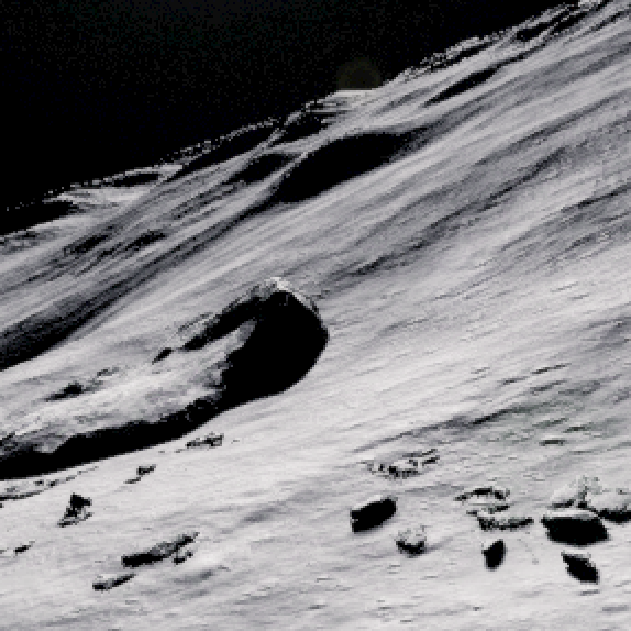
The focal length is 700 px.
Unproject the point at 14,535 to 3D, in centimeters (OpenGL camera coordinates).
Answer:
(-998, -704, -2761)

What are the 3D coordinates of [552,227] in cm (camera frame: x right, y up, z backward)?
(1847, 678, -5246)

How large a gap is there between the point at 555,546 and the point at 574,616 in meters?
2.72

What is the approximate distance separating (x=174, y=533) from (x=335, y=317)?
3796cm

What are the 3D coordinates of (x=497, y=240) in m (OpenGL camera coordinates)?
(15.28, 6.26, -57.04)

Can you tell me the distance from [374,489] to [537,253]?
3108cm

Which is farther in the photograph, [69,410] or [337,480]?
[69,410]

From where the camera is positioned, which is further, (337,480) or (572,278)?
(572,278)

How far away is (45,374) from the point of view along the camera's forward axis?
77.9 metres

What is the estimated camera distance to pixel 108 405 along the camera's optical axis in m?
46.1

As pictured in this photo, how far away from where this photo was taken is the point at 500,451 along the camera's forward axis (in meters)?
22.2

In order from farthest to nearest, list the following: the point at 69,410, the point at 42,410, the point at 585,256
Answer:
the point at 42,410
the point at 69,410
the point at 585,256

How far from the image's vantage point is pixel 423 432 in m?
26.0

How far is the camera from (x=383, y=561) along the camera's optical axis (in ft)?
58.1

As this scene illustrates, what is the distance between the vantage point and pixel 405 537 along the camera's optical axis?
18175 millimetres

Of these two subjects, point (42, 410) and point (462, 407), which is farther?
point (42, 410)

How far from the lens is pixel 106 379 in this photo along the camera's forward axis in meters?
60.0

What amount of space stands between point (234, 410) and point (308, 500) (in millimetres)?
20858

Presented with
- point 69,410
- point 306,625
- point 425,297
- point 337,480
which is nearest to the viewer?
point 306,625

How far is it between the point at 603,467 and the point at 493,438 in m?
4.54

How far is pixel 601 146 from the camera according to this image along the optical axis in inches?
2651

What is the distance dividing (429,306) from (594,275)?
14.3 m

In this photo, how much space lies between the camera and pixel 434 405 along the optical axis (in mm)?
28473
